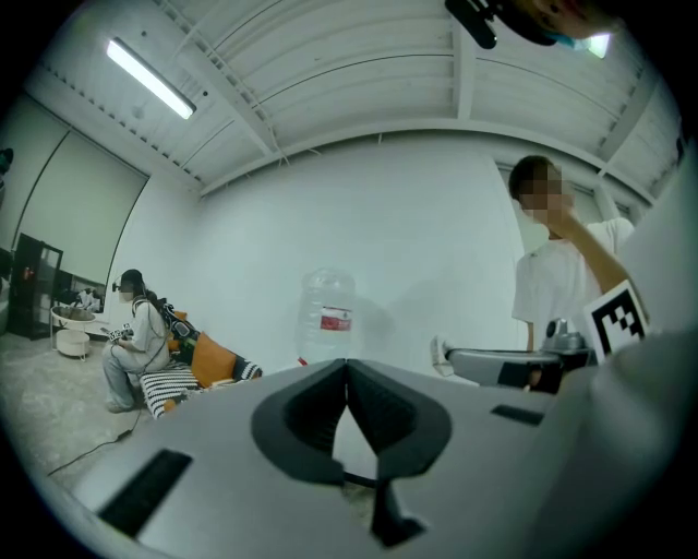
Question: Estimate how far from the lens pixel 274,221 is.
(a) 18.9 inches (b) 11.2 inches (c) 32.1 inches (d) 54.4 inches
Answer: d

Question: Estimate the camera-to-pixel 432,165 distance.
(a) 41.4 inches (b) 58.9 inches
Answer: a

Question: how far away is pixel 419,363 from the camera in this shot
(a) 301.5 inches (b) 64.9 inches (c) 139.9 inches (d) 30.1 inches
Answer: d

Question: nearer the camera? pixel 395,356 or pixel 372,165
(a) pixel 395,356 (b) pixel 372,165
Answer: a

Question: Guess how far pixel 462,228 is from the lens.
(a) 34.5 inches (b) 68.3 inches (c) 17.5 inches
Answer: a

